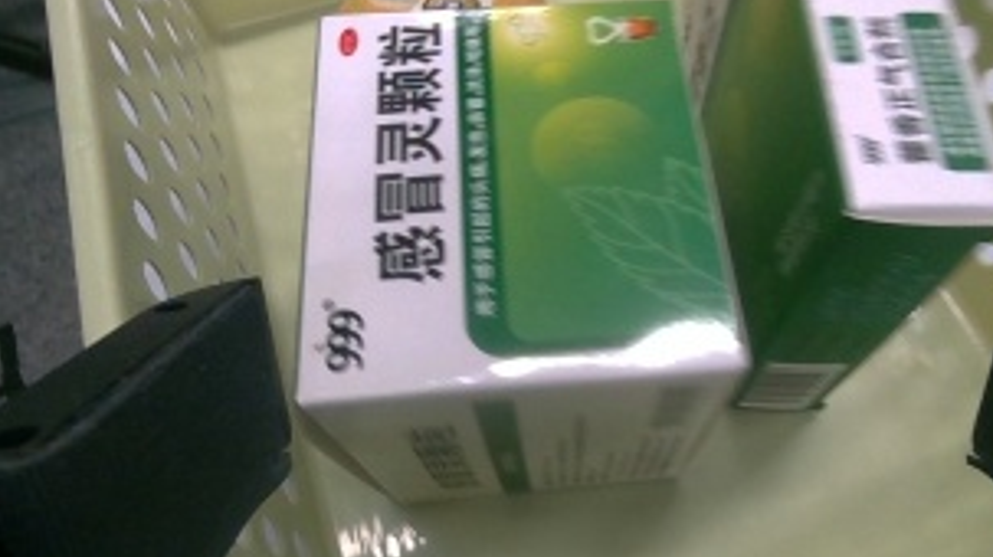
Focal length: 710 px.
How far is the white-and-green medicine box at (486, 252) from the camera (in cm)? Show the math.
Physical size ~ 7.5 cm
Opposite edges: (306, 261), (721, 241)
Size in pixels = sqrt((721 - 306)**2 + (261 - 241)**2) = 415 px
Depth = focal length * physical size / size in pixels = 710 * 7.5 / 415 = 12.8 cm
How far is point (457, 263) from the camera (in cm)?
12.8
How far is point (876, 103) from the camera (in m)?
0.122
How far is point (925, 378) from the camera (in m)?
0.203
